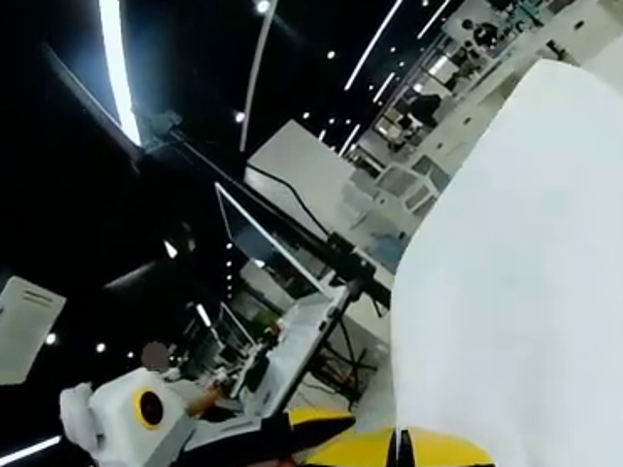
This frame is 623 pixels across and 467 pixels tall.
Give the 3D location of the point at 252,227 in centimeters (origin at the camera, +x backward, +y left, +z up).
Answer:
(-52.6, 8.8, 1.0)

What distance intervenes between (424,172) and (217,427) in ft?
10.296

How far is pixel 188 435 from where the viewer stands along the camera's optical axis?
8.92 inches

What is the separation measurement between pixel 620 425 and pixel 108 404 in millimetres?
302

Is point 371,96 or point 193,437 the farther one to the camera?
point 371,96

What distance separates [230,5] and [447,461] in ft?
11.680

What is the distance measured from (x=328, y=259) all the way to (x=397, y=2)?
17.065 feet

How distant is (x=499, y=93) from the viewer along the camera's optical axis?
2284mm

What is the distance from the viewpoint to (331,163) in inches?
189.15

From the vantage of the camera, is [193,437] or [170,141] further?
[170,141]

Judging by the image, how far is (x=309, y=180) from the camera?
4.676m

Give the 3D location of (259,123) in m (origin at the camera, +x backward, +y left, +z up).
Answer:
(-4.853, 0.783, 1.551)

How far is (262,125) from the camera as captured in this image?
16.177ft

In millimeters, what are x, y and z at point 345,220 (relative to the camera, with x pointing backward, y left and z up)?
(-4445, -418, 158)

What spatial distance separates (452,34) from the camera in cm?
485.7

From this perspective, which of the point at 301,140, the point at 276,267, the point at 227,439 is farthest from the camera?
the point at 301,140

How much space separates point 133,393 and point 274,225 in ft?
1.656

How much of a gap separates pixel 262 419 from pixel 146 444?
92 mm

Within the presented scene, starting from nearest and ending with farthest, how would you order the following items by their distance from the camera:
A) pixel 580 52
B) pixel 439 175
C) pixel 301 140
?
pixel 580 52 < pixel 439 175 < pixel 301 140

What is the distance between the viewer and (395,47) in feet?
16.997

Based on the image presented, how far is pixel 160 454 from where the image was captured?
0.614ft

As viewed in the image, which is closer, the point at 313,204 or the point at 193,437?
the point at 193,437

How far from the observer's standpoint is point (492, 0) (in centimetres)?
409.7
